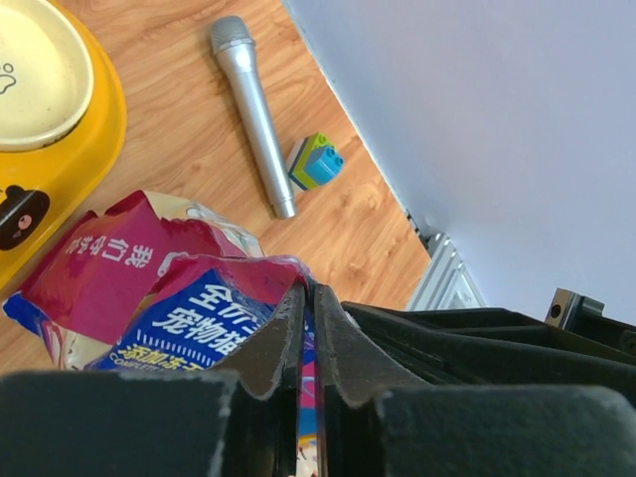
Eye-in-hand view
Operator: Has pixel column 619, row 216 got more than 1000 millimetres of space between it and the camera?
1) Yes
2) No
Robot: 2)
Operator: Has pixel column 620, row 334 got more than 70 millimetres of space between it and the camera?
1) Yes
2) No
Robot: 1)
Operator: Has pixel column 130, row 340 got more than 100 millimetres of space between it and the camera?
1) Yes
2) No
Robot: 1)
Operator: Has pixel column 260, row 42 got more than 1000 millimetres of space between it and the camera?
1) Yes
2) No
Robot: 2)
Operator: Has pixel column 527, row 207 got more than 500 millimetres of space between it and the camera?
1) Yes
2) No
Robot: 1)
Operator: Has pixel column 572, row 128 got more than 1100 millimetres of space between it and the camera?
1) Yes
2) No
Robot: 2)
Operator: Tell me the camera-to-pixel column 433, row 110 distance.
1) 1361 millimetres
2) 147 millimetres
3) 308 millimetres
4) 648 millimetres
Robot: 4)
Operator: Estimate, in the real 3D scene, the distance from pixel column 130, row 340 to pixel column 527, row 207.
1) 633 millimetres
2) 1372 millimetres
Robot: 1)
